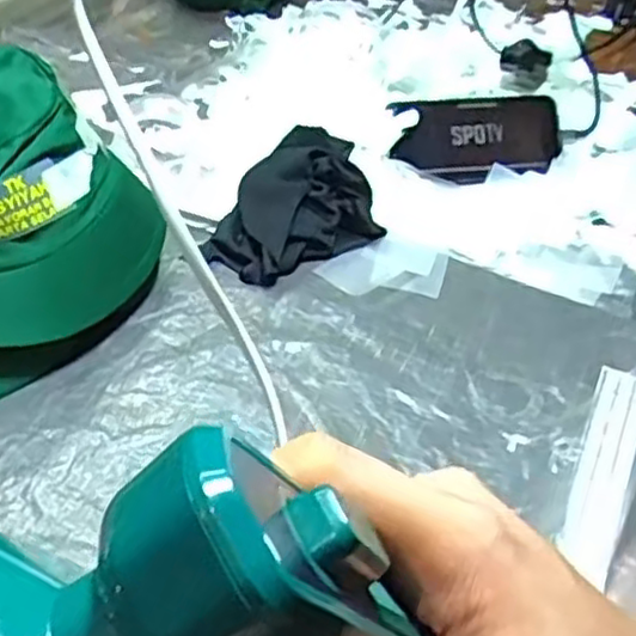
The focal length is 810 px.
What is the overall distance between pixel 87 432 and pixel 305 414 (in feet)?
0.436

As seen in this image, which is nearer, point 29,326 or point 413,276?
point 29,326

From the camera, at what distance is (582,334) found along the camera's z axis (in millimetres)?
589

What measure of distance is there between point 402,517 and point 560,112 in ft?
2.096

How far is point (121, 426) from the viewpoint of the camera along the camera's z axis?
48.7 cm

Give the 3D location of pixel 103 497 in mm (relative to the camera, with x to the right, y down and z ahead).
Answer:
(-119, 99, 447)

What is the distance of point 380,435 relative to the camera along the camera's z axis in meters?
0.504

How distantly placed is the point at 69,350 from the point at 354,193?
253mm

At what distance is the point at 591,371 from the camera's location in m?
0.561

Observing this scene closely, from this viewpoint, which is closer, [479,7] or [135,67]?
[135,67]

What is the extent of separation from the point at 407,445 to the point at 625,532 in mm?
130

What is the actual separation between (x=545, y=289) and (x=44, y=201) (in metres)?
0.377

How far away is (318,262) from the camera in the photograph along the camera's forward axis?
0.618 m

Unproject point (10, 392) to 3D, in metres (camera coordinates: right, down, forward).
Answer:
(-0.191, 0.046, 0.497)

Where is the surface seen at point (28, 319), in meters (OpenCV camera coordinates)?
(-0.177, 0.001, 0.488)

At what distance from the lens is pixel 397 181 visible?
68.6 cm

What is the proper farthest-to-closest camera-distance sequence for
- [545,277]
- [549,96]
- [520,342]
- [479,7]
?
[479,7]
[549,96]
[545,277]
[520,342]

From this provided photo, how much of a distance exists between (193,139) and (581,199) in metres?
0.349

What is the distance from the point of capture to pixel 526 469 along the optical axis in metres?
0.488

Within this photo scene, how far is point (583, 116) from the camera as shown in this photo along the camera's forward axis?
0.746 meters

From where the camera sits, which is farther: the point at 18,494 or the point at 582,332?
the point at 582,332

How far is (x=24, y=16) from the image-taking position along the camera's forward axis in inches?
34.61

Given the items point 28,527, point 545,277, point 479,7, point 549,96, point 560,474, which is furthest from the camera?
point 479,7
